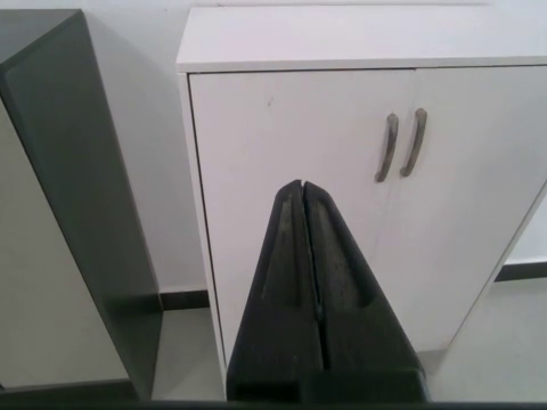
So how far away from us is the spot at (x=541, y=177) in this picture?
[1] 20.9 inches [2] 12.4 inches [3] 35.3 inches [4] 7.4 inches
[1]
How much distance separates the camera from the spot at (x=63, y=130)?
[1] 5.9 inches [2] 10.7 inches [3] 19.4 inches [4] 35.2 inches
[3]
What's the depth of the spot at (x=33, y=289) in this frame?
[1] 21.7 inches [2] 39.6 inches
[1]
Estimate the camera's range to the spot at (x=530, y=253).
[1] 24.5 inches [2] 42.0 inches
[2]
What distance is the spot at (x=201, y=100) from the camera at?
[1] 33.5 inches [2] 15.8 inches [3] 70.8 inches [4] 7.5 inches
[2]
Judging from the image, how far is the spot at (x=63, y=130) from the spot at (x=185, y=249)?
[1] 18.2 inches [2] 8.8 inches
[1]
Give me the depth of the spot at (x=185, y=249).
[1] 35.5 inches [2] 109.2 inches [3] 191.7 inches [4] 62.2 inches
[1]
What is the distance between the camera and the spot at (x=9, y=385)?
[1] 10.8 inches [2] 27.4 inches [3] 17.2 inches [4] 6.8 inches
[2]
